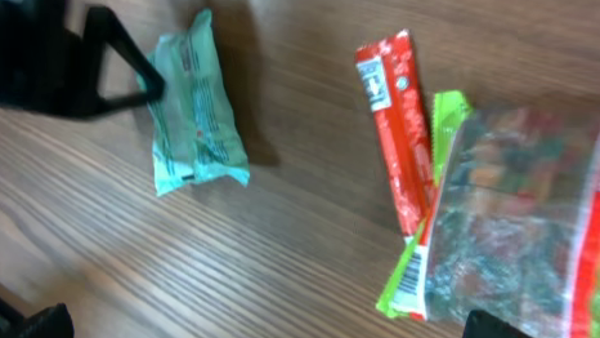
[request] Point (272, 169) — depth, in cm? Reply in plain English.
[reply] Looking through the camera, point (272, 169) is about 31.1 centimeters away.
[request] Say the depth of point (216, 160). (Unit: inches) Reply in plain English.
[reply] The camera is separated from point (216, 160) by 12.0 inches.
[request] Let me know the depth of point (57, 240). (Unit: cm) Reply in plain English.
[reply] The depth of point (57, 240) is 40.8 centimeters.
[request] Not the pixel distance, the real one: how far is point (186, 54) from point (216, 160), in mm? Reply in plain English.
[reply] The straight-line distance between point (186, 54) and point (216, 160) is 81 millimeters.
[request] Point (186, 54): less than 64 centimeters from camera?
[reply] Yes.
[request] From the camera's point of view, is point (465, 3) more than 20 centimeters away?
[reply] Yes.
